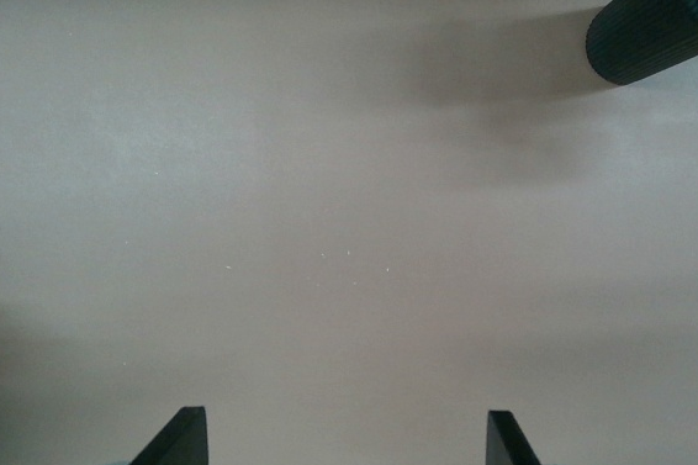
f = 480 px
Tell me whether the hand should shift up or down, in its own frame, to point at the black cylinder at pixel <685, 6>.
Up.
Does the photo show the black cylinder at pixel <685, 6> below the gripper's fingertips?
No.
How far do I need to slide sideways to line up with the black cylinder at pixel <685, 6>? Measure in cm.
Right: 26.7cm.
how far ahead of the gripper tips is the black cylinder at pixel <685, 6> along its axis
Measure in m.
~0.259m.
